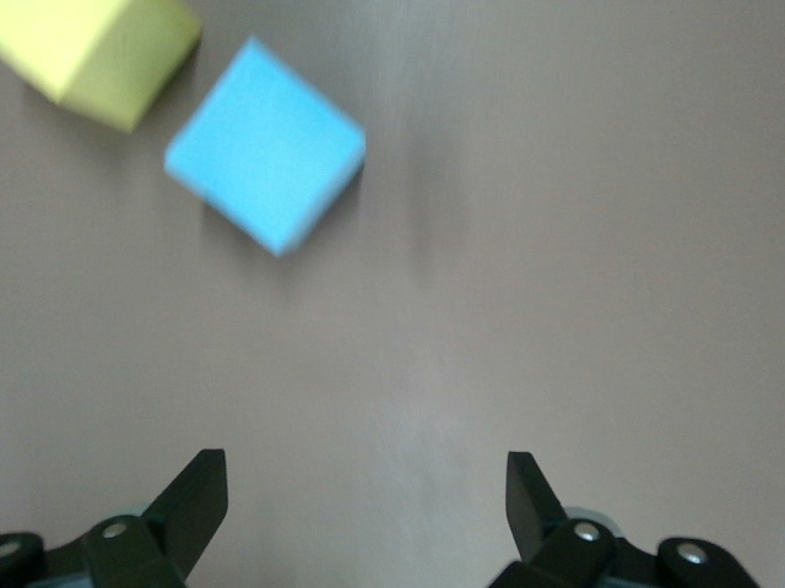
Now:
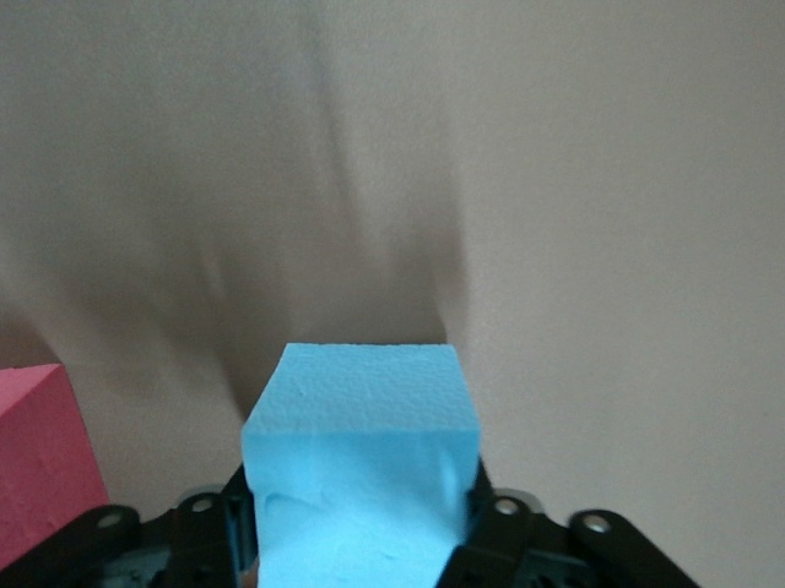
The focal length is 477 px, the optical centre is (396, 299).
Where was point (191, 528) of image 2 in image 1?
on the gripper
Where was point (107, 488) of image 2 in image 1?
out of view
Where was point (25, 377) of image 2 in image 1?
out of view
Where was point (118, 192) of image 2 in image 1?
[222, 544]
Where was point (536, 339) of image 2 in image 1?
out of view
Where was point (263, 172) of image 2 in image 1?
[295, 540]
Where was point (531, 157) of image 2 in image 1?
[438, 543]
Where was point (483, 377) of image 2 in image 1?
out of view
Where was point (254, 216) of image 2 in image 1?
[287, 560]
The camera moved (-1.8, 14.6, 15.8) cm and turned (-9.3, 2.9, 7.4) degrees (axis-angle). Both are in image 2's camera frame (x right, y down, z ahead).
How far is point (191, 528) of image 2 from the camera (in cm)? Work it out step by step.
In image 1: it moves with the camera, so can't triangulate
Depth ≈ 10.4 cm
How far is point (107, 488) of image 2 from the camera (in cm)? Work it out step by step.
In image 1: out of view, so can't triangulate
Depth ≈ 17.3 cm
